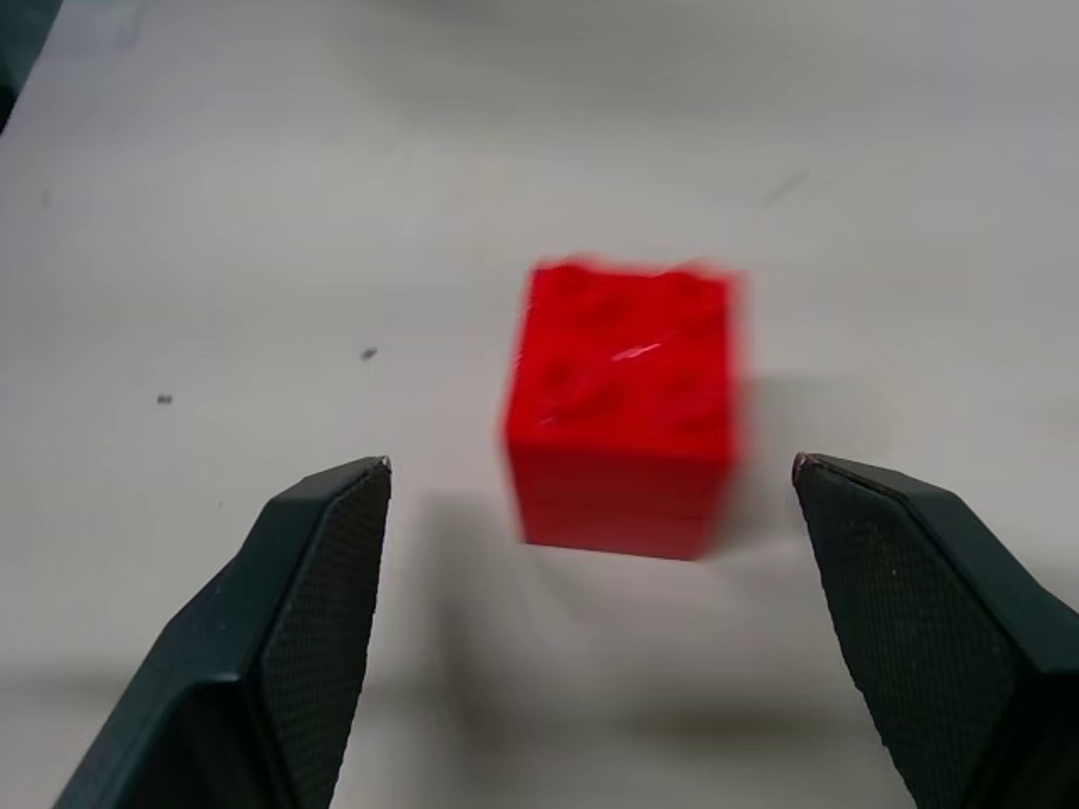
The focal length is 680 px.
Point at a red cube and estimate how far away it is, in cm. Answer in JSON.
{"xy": [619, 413], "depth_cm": 8.4}
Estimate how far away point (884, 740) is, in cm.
7.6
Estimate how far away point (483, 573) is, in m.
0.105
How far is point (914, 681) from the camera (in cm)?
7.1
